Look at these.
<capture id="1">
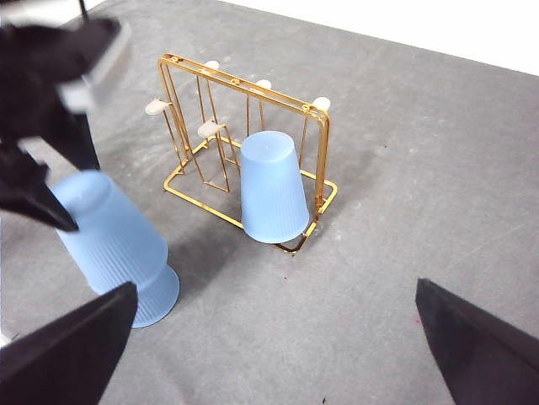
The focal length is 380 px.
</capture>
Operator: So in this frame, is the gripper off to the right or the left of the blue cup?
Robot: right
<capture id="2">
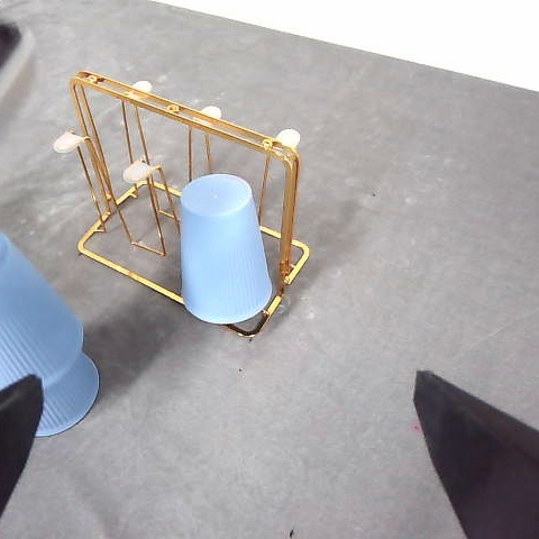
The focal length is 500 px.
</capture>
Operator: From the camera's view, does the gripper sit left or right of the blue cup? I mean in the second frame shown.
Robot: right
